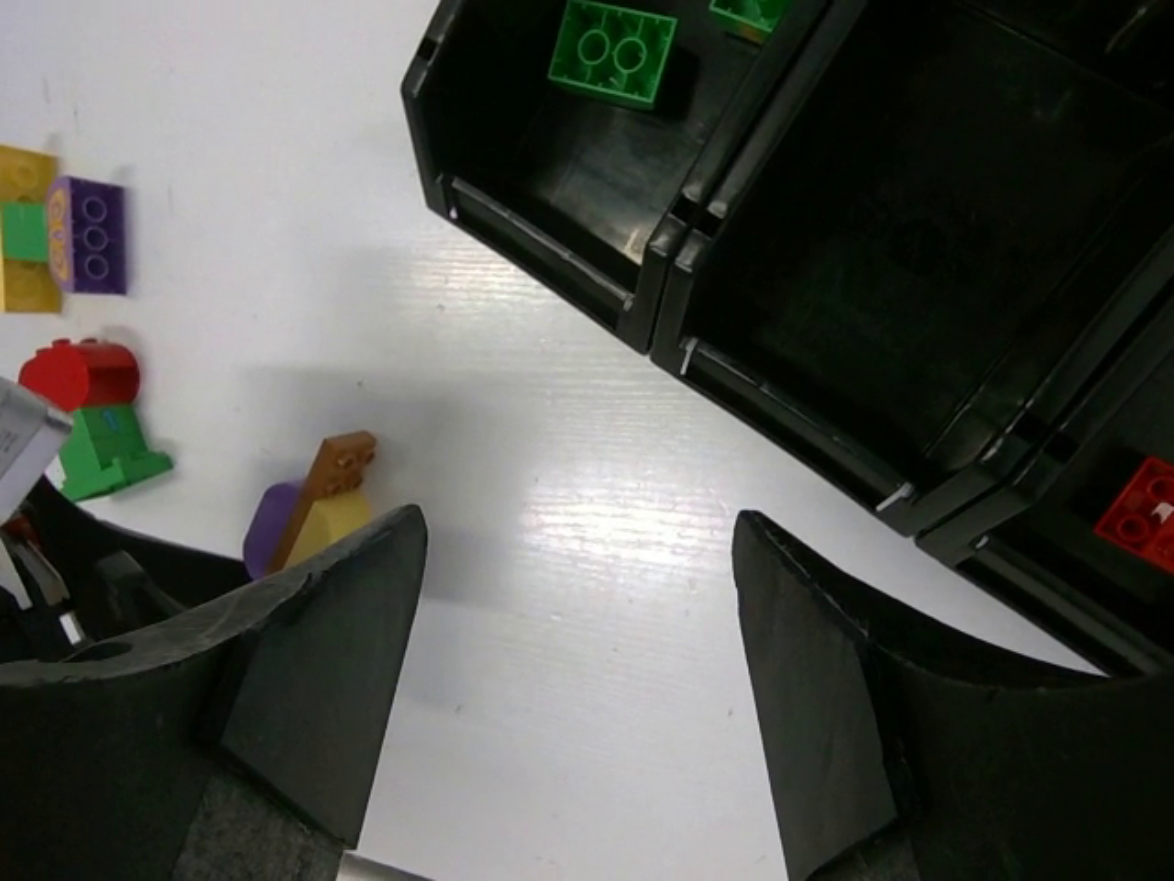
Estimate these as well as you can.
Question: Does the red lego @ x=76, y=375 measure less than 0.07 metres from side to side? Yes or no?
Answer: Yes

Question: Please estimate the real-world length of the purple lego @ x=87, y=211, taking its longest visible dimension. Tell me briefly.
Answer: Maybe 0.062 metres.

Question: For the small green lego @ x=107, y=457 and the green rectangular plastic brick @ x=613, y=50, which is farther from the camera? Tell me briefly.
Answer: The farther one is the small green lego.

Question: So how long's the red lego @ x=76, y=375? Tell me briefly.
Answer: Estimated 0.064 metres.

